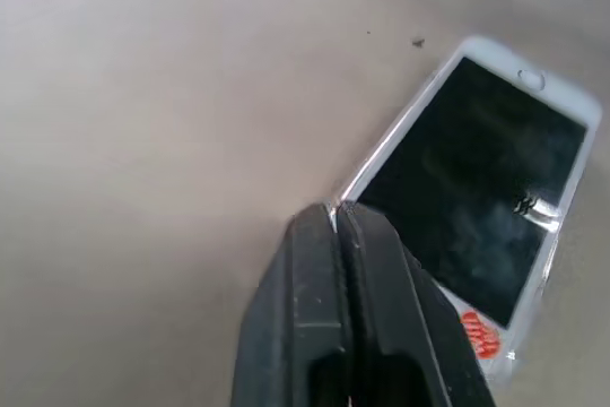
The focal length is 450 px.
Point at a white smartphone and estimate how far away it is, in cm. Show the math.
Pixel: (473, 173)
Opposite edges: (393, 123), (555, 249)
Size in the image = √((555 - 393)² + (249 - 123)²) = 205 px
Actual size ≈ 6.4 cm
Distance = focal length × actual size / size in the image = 450 × 6.4 / 205 = 14.0 cm
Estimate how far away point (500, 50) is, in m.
0.18
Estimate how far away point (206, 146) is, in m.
0.14
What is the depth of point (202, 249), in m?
0.12
